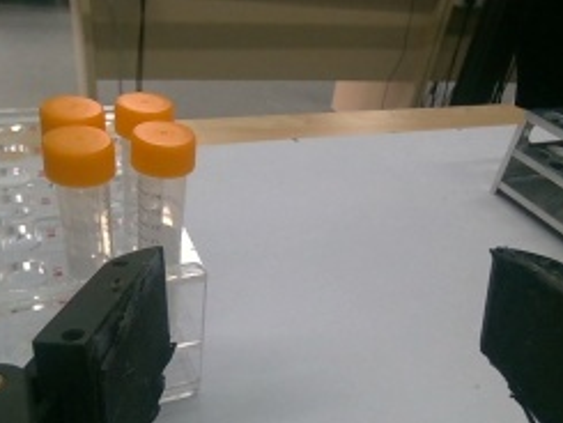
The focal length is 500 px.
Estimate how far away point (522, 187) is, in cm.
40.6
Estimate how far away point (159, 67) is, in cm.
145.4
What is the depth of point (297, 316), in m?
0.28
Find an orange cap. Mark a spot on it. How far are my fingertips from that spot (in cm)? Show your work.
Where the fingertips would meet: at (317, 306), depth: about 11.4 cm
Orange cap: at (76, 145), depth: about 14.7 cm
Forward = object depth - fingertip depth = 14.7 - 11.4 = 3.3 cm
Right of the fingertips: about -6.8 cm
Down from the fingertips: about -4.5 cm
Straight-line distance = sqrt(forward^2 + right^2 + down^2) = sqrt(3.3^2 + (-6.8)^2 + (-4.5)^2) = 8.8 cm
